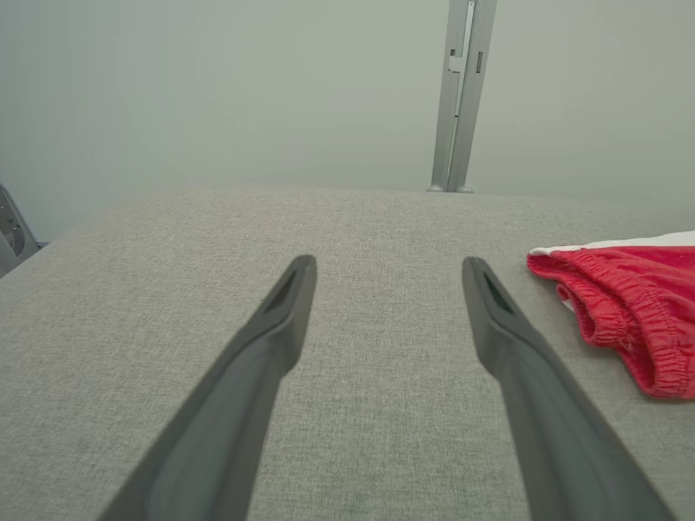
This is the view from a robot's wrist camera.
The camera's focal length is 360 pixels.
sensor-to-metal post near 457,93 distance (centimetres)	64
viewer distance to point 479,175 (centimetres)	73
true distance point 32,461 to point 512,210 (centimetres)	43
point 32,461 camera depth (centimetres)	19
measured distance the metal post near 457,93 to point 135,217 (centimetres)	57
point 512,210 range from camera (centimetres)	38
measured depth of point 592,60 (centimetres)	58
